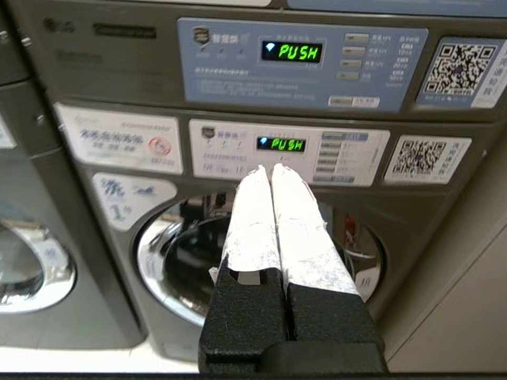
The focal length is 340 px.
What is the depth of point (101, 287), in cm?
90.0
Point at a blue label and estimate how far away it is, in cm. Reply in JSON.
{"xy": [307, 66], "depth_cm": 41.1}
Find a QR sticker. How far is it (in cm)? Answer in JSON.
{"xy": [426, 159], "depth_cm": 50.7}
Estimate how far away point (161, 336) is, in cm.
102.9
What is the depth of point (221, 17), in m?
0.381
